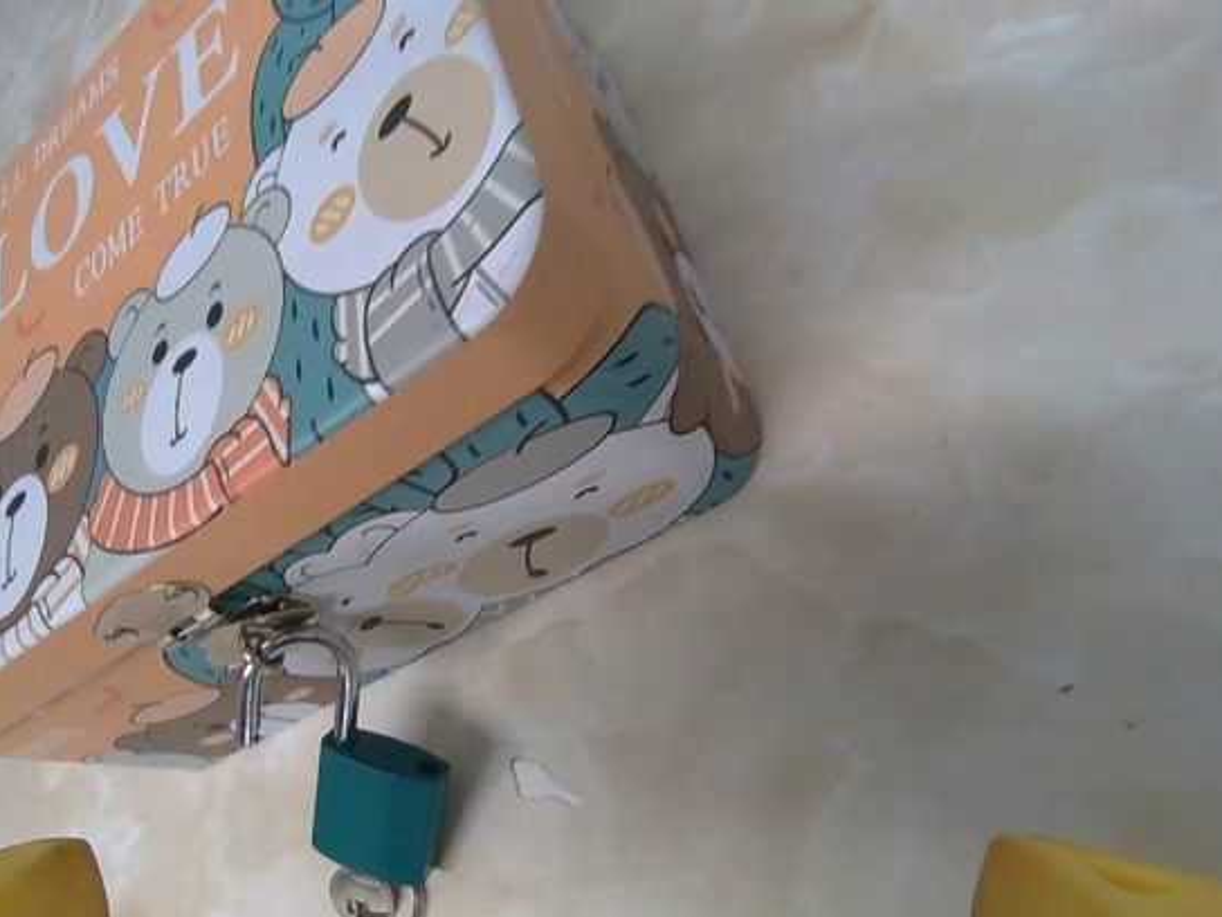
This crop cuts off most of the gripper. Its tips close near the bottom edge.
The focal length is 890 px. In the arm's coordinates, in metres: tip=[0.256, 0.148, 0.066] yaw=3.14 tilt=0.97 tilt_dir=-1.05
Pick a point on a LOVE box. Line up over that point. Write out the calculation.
LOVE box: pixel (268, 338)
Where the gripper would land: (753, 876)
Offset right in the image ≈ -0.032 m
Offset up in the image ≈ 0.070 m
Image right, in the arm's axes = (cos(yaw), sin(yaw)) = (cos(3.14), sin(3.14)) = (-1.000, 0.002)
Image up, in the arm's axes = (-sin(yaw), cos(yaw)) = (-0.002, -1.000)
Move = offset right * image right + offset up * image up = -0.032 * (-1.000, 0.002) + 0.070 * (-0.002, -1.000) = (0.032, -0.070) m
New position = tip + move = (0.256, 0.148) + (0.032, -0.070) = (0.288, 0.078) m
Length of the move = sqrt(0.032^2 + (-0.070)^2) = 0.077 m
Lined up before moving (within 0.02 m)? 0.077 >= 0.02, so no
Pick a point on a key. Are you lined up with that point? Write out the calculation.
Key: pixel (374, 911)
Where the gripper would land: (753, 876)
Offset right in the image ≈ -0.080 m
Offset up in the image ≈ -0.007 m
Image right, in the arm's axes = (cos(yaw), sin(yaw)) = (cos(3.14), sin(3.14)) = (-1.000, 0.002)
Image up, in the arm's axes = (-sin(yaw), cos(yaw)) = (-0.002, -1.000)
Move = offset right * image right + offset up * image up = -0.080 * (-1.000, 0.002) + (-0.007) * (-0.002, -1.000) = (0.080, 0.007) m
New position = tip + move = (0.256, 0.148) + (0.080, 0.007) = (0.336, 0.155) m
Length of the move = sqrt(0.080^2 + 0.007^2) = 0.080 m
Lined up (within 0.02 m)? 0.080 >= 0.02, so no
